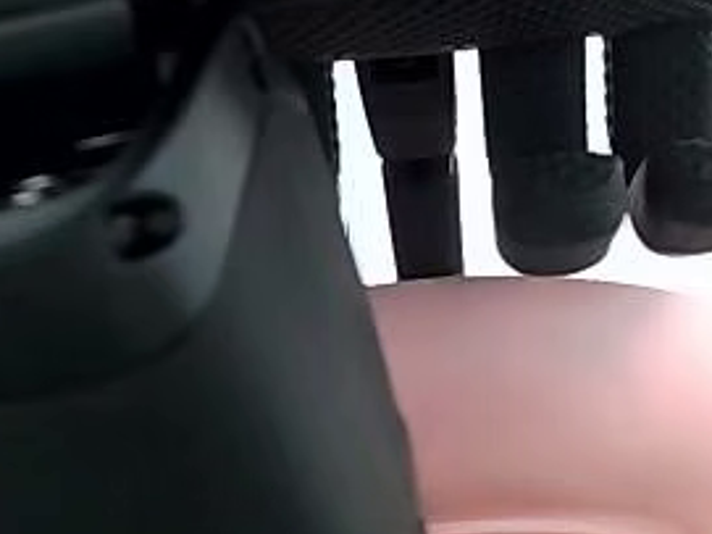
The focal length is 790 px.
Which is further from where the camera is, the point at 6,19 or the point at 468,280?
the point at 468,280

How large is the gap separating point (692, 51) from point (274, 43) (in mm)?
58

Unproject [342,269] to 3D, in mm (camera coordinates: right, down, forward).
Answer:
(-1, 0, 68)

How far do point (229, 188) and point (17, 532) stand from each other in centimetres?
2.7

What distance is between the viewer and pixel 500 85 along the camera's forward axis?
114mm

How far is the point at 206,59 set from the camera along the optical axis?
0.183 feet

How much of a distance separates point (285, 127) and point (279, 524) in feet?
0.10

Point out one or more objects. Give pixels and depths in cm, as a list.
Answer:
- cup [650,424]: 9.5 cm

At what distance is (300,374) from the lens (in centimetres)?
5.8

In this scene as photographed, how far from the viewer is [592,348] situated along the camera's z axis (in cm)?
9.7

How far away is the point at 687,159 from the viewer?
106mm

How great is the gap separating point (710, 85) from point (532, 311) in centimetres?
4.0

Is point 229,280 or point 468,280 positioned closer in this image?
point 229,280

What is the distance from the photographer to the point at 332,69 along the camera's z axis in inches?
4.09

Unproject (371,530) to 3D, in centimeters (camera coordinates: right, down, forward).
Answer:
(0.1, 2.1, 6.4)

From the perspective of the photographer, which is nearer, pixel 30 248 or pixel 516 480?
pixel 30 248

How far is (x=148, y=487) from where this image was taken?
0.05 m

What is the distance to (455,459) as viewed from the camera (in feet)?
0.32
